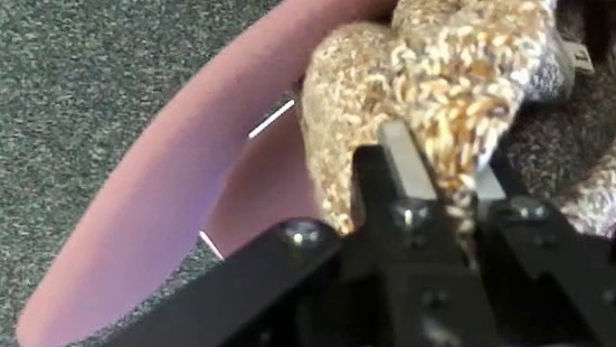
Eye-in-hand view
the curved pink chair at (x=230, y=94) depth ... 0.4 meters
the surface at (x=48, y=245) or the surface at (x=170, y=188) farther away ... the surface at (x=48, y=245)
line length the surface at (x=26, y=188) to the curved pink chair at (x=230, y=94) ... 0.9 meters
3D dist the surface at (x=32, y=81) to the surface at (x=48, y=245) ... 0.3 meters
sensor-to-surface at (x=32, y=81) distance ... 1.2 meters
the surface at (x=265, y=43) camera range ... 0.4 meters
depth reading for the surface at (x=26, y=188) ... 1.3 meters
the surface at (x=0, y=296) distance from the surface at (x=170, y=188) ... 1.0 meters
